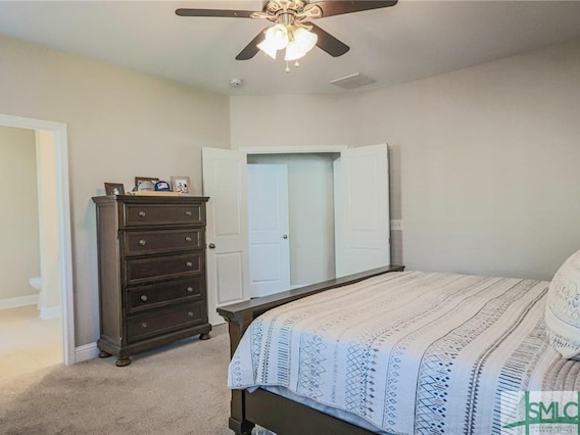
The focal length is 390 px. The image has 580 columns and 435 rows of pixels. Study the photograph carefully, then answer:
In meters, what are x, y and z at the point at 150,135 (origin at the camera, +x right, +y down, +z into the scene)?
(-1.35, -0.80, 3.76)

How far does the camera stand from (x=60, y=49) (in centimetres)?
312

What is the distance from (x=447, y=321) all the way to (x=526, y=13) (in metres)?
2.41

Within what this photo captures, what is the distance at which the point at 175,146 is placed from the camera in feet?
13.1

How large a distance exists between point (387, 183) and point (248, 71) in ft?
6.10

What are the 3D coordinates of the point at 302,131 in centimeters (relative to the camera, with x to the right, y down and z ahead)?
(15, -100, 456)

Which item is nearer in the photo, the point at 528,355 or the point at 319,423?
the point at 528,355

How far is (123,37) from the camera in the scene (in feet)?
9.67

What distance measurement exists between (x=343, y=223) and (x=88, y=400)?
318 centimetres

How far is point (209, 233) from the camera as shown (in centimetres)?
426

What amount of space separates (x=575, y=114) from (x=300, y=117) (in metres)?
2.59

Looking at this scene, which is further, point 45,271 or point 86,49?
point 45,271

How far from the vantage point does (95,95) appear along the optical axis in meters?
3.36

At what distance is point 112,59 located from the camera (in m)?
3.36

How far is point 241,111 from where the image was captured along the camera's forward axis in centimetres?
453

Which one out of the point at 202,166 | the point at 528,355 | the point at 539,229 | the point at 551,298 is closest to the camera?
the point at 528,355

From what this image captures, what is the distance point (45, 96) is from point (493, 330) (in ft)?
11.3

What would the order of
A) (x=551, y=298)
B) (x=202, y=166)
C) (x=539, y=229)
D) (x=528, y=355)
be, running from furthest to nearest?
(x=202, y=166) → (x=539, y=229) → (x=551, y=298) → (x=528, y=355)

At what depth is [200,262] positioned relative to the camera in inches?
145

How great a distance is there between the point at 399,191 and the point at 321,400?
126 inches

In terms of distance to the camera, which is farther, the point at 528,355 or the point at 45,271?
the point at 45,271

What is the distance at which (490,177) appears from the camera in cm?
381

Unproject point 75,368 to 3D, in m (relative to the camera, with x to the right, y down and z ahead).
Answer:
(-1.70, 1.19, 3.05)
